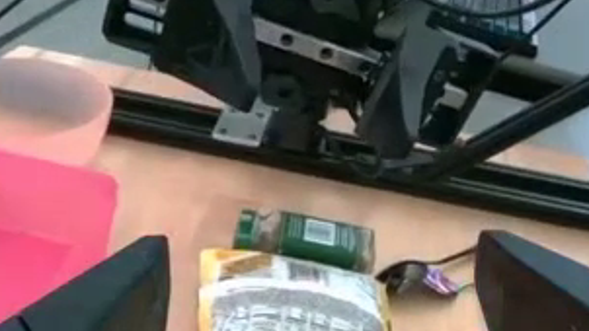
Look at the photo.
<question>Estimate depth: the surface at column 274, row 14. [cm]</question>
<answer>29.0 centimetres.</answer>
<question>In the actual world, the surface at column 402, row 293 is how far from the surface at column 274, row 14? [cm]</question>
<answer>I get 29.7 centimetres.</answer>
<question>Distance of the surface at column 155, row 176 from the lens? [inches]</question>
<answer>Close to 23.6 inches.</answer>
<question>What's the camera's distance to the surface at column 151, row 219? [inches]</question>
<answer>21.3 inches, roughly.</answer>
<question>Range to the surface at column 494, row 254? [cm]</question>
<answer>Approximately 10.3 centimetres.</answer>
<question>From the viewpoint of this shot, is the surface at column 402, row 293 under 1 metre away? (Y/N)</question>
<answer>Y</answer>
